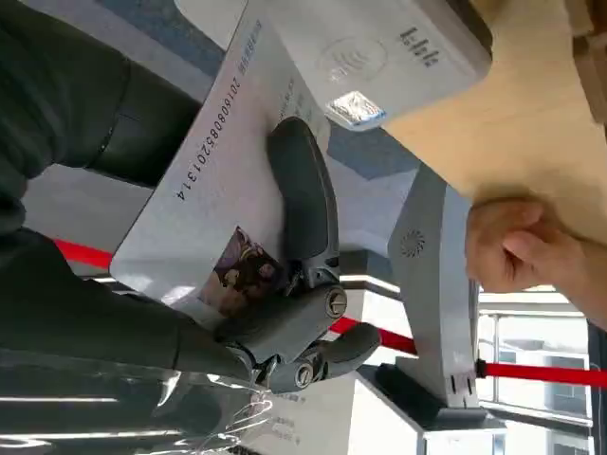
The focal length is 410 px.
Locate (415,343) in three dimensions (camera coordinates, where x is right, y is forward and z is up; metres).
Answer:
(0.332, 1.202, -0.343)

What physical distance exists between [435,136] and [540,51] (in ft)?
0.30

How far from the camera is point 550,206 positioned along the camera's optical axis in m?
0.36

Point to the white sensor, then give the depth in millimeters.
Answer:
[382, 48], 170 millimeters

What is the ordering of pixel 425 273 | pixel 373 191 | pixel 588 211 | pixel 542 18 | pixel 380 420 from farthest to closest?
pixel 380 420 → pixel 373 191 → pixel 425 273 → pixel 588 211 → pixel 542 18

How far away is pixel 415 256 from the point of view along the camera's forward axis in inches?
51.46

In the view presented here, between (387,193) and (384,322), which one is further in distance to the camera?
(384,322)

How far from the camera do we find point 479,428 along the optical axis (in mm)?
1113

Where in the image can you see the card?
(221,203)

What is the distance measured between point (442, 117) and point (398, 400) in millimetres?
970

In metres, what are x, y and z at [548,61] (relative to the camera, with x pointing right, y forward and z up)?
(0.122, 0.202, 0.083)

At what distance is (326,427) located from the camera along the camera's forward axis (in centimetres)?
306.4

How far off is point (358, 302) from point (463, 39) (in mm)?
3202

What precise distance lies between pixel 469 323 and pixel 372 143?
88.7cm

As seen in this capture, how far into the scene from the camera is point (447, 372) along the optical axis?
1.13m

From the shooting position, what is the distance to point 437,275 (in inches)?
48.32

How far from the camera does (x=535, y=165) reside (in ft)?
0.97

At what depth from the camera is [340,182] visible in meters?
2.22
